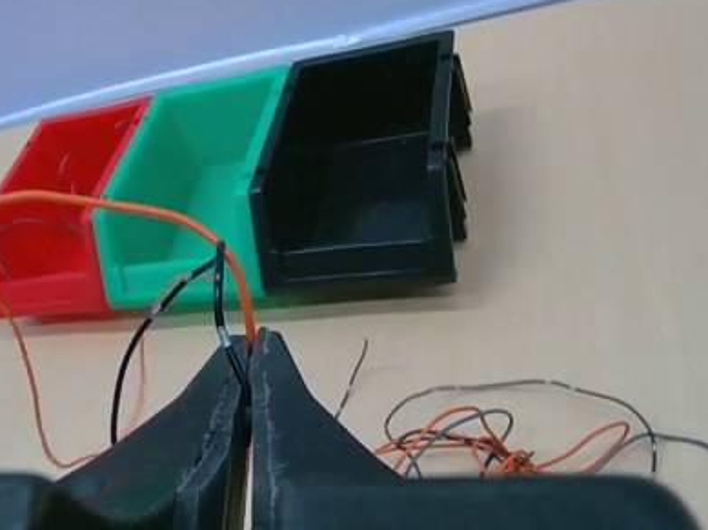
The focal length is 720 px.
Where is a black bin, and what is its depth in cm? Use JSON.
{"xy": [357, 190], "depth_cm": 52.7}
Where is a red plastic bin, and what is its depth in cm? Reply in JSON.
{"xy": [33, 248], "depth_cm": 59.1}
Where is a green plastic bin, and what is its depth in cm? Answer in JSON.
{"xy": [192, 157], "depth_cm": 60.4}
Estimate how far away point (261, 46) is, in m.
0.740
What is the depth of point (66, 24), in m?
0.771
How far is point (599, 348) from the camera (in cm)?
37.7
